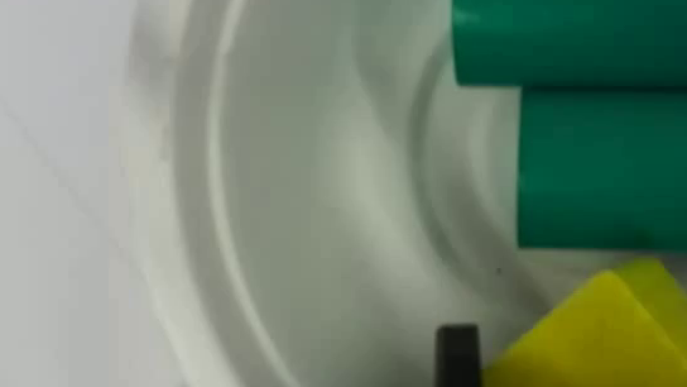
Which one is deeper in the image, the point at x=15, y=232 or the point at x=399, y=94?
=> The point at x=15, y=232
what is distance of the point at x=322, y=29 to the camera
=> Approx. 174 mm
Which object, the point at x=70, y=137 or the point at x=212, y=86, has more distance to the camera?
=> The point at x=70, y=137
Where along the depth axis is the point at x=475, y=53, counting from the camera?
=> Approx. 166 mm
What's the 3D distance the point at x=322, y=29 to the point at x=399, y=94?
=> Approx. 21 mm
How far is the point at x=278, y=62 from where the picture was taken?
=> Approx. 170 mm
